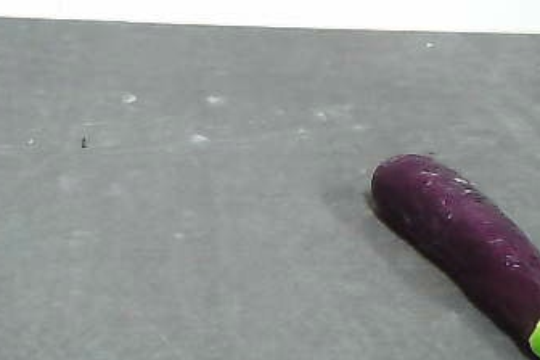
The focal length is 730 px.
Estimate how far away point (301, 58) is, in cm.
65.4
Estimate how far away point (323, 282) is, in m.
0.36
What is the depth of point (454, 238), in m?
0.36
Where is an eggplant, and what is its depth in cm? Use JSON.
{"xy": [423, 200], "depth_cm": 38.6}
